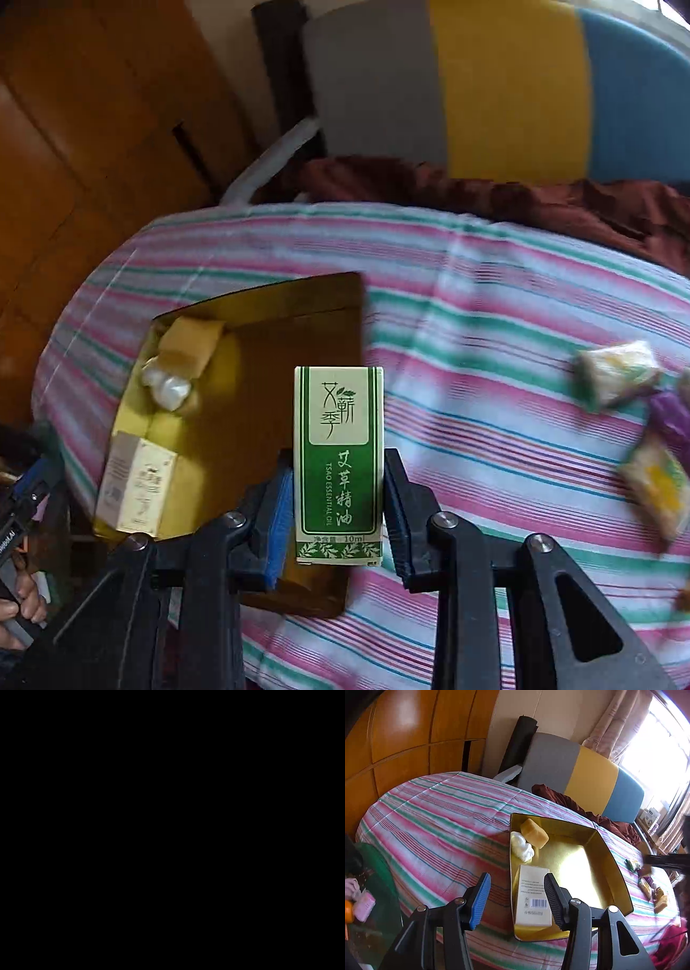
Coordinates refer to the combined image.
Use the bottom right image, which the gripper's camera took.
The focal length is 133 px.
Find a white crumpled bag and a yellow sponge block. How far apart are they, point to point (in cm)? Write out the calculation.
White crumpled bag: pixel (522, 846), depth ~ 28.1 cm
Yellow sponge block: pixel (534, 832), depth ~ 28.7 cm
Gap across the image ~ 4.0 cm
Depth gap = 28.7 - 28.1 = 0.6 cm
Total distance = sqrt(gap across the image**2 + depth gap**2) = sqrt(4.0**2 + 0.6**2) = 4.0 cm
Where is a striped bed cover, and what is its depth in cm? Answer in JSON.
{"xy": [435, 819], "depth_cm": 31.5}
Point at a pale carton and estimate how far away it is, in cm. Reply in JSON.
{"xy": [532, 894], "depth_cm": 17.7}
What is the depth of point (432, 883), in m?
0.20
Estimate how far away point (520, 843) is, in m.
0.28
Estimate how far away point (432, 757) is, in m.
0.58
